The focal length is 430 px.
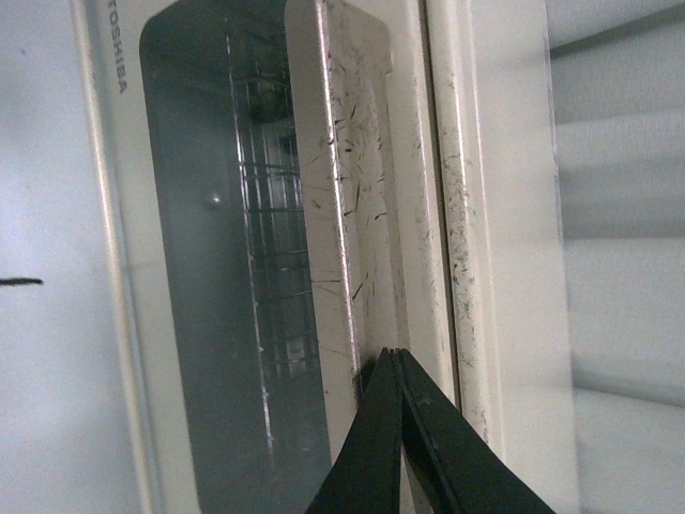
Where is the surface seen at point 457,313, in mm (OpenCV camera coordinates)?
(29, 13, 108)

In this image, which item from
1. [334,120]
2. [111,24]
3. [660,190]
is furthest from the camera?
[660,190]

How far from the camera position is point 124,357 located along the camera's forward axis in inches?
9.02

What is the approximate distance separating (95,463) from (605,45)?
1.237 feet

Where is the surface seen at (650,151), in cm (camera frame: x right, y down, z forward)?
(17.4, -6.3, 23.9)

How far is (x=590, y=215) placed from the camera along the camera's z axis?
0.270m

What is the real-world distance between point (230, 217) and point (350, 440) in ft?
0.697

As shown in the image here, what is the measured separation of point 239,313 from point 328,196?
19.0 cm

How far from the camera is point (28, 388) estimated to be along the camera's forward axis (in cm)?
19.7

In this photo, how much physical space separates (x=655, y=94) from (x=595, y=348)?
0.153m

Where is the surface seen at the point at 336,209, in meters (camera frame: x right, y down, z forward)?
(-0.001, -0.011, 0.088)

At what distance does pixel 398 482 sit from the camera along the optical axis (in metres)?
0.061

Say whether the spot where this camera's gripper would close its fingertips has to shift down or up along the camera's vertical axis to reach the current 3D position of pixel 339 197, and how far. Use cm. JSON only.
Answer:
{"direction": "up", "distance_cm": 3.6}

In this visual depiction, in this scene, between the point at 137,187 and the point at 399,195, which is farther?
the point at 137,187

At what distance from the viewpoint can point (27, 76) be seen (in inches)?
7.82

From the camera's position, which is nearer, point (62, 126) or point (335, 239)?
point (335, 239)

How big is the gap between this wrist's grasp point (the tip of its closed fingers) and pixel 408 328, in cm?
1.4

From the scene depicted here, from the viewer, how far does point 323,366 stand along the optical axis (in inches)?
3.87

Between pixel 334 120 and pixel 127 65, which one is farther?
pixel 127 65

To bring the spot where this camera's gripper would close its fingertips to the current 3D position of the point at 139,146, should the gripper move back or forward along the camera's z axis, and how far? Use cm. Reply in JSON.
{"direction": "forward", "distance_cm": 9.5}

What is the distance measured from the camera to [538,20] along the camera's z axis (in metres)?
0.235

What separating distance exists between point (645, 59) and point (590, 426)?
0.230 meters

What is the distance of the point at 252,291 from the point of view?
0.273 meters

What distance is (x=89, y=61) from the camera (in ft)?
0.650

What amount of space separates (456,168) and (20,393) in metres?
0.215

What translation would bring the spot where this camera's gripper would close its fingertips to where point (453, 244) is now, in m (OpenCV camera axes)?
(0.019, -0.027, 0.005)

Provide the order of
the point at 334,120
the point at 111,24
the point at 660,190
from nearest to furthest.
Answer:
the point at 334,120
the point at 111,24
the point at 660,190
